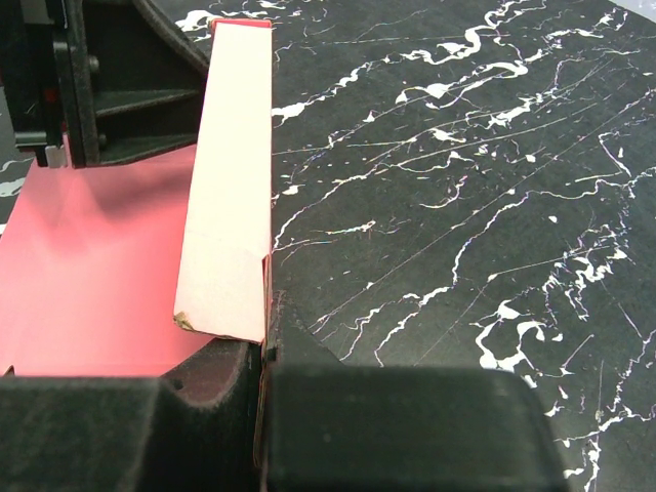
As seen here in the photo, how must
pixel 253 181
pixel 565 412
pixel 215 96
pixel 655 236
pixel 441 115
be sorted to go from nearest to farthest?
pixel 253 181
pixel 215 96
pixel 565 412
pixel 655 236
pixel 441 115

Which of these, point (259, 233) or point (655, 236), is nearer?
point (259, 233)

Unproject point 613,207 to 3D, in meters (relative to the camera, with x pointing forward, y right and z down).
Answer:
(0.269, 0.164, -0.022)

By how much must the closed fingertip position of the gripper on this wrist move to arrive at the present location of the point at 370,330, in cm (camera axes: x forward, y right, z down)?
(5.3, 3.9, 1.9)

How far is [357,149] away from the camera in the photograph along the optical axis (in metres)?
0.270

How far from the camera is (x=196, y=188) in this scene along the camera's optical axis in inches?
4.88

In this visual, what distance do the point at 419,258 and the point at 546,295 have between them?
0.209 feet

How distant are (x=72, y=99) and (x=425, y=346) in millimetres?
173

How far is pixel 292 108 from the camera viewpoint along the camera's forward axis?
0.286 meters

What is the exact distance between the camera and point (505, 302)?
22.0 centimetres

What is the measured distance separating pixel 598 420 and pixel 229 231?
175 mm

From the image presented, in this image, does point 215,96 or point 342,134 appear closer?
point 215,96

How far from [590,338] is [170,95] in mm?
218

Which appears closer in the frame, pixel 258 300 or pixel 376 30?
pixel 258 300

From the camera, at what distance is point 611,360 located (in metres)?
0.209

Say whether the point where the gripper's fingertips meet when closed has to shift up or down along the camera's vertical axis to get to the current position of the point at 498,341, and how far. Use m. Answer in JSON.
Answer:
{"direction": "down", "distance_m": 0.024}

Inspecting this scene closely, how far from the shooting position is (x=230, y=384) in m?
0.069

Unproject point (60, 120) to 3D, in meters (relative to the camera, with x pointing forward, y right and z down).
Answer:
(0.157, -0.099, -0.047)

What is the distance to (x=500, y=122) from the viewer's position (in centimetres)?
30.5

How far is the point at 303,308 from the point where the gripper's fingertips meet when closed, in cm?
5.6

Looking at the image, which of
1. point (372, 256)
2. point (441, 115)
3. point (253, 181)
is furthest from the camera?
point (441, 115)

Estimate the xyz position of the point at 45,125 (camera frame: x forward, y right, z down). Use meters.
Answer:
(0.149, -0.100, -0.043)

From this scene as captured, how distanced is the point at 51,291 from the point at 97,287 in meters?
0.020

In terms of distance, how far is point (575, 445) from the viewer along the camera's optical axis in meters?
0.184

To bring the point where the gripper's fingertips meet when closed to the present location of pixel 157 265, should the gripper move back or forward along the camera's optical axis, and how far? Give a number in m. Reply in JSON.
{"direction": "forward", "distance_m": 0.052}

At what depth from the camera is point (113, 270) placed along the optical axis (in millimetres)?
195
